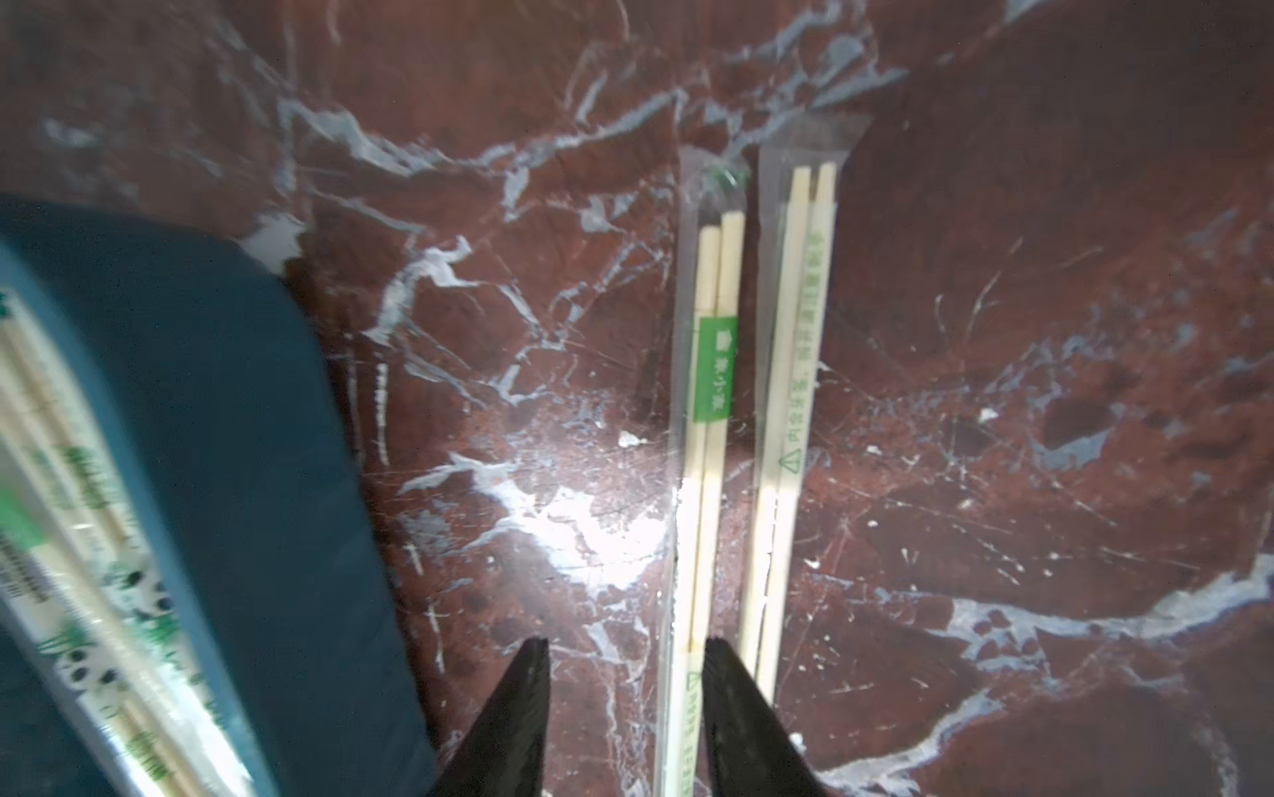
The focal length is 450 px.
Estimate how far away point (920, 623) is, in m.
0.140
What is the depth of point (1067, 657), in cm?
13.7
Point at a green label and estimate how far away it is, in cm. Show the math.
Position in the image: (718, 330)
Edges: (711, 421), (719, 318)
Apparent size = √((719 − 711)² + (421 − 318)²) = 103 px
Actual size ≈ 2.6 cm
Depth = focal length × actual size / apparent size = 450 × 2.6 / 103 = 11.4 cm
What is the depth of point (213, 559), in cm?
8.8
